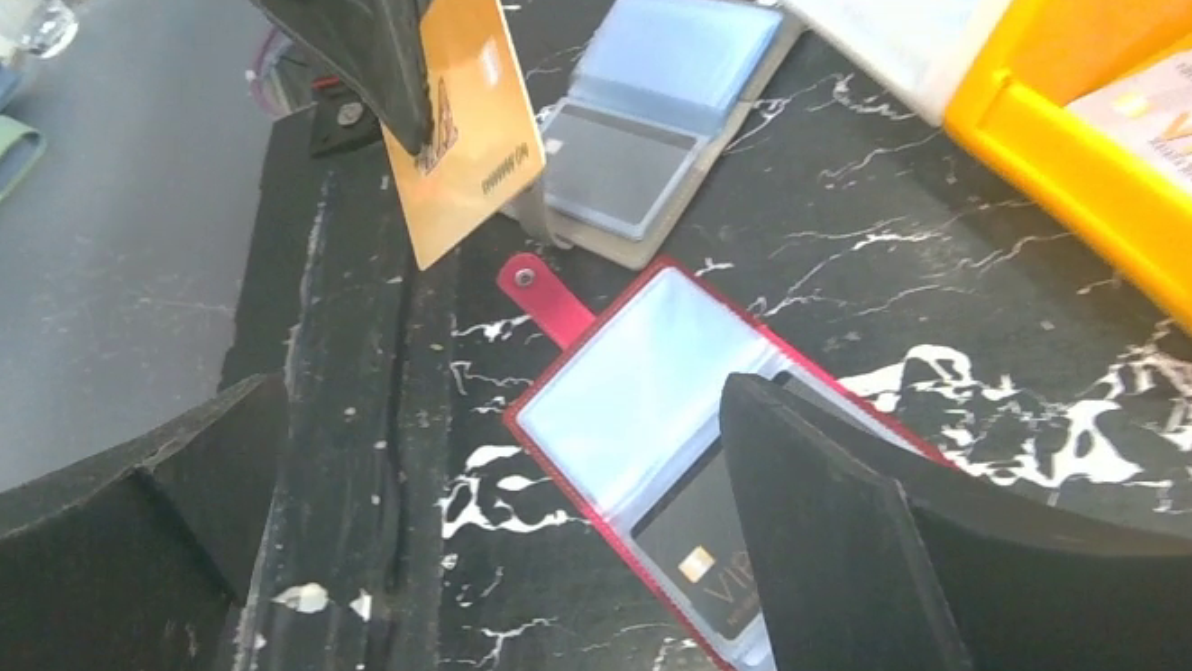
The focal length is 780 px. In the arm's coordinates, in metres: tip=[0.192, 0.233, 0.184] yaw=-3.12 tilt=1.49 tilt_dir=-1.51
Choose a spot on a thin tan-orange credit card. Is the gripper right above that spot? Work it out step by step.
Thin tan-orange credit card: pixel (469, 118)
Spot straight below the gripper: (700, 578)
Gap right in the picture: about -0.006 m
Gap up in the picture: about 0.069 m
Picture right, in the arm's axes = (cos(yaw), sin(yaw)) = (cos(-3.12), sin(-3.12)) = (-1.000, -0.022)
Picture up, in the arm's axes = (-sin(yaw), cos(yaw)) = (0.022, -1.000)
Move = gap right * picture right + gap up * picture up = -0.006 * (-1.000, -0.022) + 0.069 * (0.022, -1.000) = (0.008, -0.069) m
Goal = tip + move = (0.192, 0.233) + (0.008, -0.069) = (0.200, 0.164) m
Length of the move = sqrt(0.008^2 + (-0.069)^2) = 0.069 m
Lined up (within 0.02 m)? 0.069 >= 0.02, so no
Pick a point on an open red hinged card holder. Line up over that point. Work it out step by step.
Open red hinged card holder: pixel (614, 406)
Spot straight below the gripper: (700, 578)
Gap right in the picture: about -0.025 m
Gap up in the picture: about 0.072 m
Picture right, in the arm's axes = (cos(yaw), sin(yaw)) = (cos(-3.12), sin(-3.12)) = (-1.000, -0.022)
Picture up, in the arm's axes = (-sin(yaw), cos(yaw)) = (0.022, -1.000)
Move = gap right * picture right + gap up * picture up = -0.025 * (-1.000, -0.022) + 0.072 * (0.022, -1.000) = (0.027, -0.071) m
Goal = tip + move = (0.192, 0.233) + (0.027, -0.071) = (0.219, 0.162) m
Length of the move = sqrt(0.027^2 + (-0.071)^2) = 0.076 m
Already lined up (within 0.02 m)? 0.076 >= 0.02, so no
